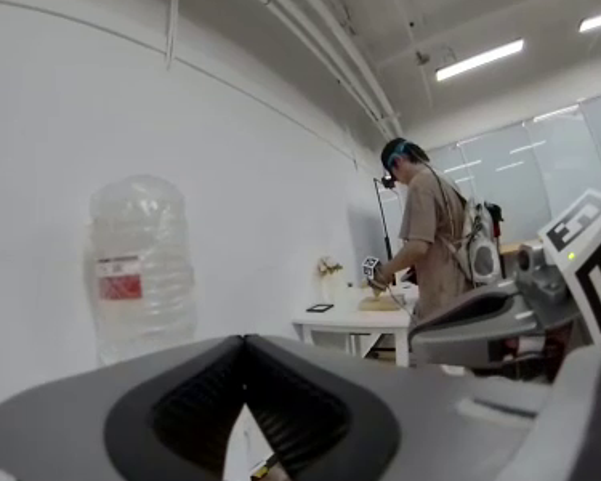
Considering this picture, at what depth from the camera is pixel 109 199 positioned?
1.377 feet

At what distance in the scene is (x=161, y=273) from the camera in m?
0.487

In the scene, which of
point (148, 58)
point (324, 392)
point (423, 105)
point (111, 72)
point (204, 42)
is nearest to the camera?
point (324, 392)

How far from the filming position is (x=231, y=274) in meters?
1.002

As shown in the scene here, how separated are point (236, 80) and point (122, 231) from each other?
1.267m

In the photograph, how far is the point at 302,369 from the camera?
0.078 meters

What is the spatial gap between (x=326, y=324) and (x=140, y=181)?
1088 mm

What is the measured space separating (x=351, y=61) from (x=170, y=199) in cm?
242.0

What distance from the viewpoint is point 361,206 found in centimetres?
281.2

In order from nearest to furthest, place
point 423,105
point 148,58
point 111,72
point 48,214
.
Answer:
point 48,214, point 111,72, point 148,58, point 423,105

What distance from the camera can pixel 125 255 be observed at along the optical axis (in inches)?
17.12

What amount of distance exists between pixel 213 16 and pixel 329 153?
153.0 cm

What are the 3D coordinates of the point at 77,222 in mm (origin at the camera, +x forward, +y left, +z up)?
(498, 628, 43)

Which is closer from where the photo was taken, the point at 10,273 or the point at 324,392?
the point at 324,392

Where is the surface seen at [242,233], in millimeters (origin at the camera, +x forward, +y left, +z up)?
(1102, 266, 32)

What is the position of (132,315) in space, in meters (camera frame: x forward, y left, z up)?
(0.434, 0.357, -0.175)

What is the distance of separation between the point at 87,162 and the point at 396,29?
3834 mm

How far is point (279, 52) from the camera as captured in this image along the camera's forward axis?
1888 mm

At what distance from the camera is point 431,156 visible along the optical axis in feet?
11.947

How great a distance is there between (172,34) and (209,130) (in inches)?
22.92

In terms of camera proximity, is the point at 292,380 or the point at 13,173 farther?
the point at 13,173

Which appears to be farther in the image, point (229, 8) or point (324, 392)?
point (229, 8)

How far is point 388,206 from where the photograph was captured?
12.391 ft
